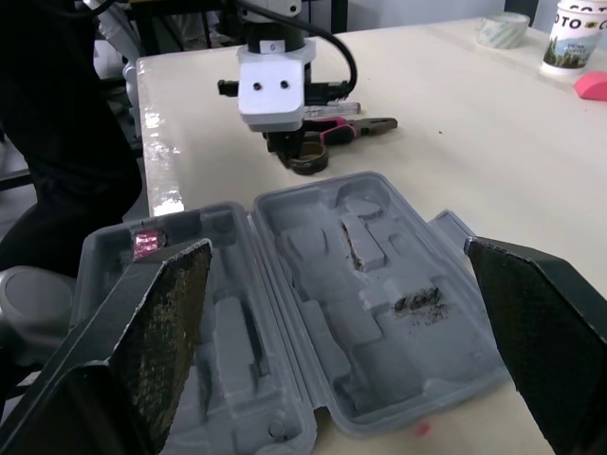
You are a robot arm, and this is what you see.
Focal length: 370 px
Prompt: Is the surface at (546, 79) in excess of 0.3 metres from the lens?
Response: Yes

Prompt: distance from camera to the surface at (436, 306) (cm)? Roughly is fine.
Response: 25 centimetres

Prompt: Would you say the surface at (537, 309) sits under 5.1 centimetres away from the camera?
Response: No

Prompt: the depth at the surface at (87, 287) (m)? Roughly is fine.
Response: 0.24 metres

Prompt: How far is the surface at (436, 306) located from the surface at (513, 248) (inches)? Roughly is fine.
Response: 7 inches

